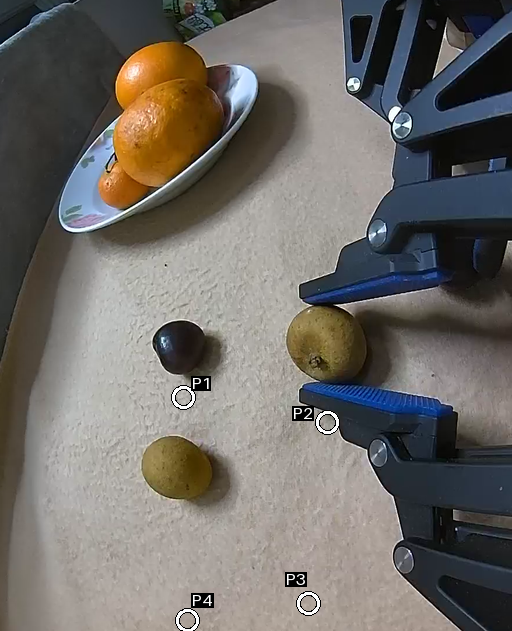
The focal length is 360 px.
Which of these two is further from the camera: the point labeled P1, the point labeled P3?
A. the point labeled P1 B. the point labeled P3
A
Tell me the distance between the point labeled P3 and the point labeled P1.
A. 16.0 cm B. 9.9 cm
B
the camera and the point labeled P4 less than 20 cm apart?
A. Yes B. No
A
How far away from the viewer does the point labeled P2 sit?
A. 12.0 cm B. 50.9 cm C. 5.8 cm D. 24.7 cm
A
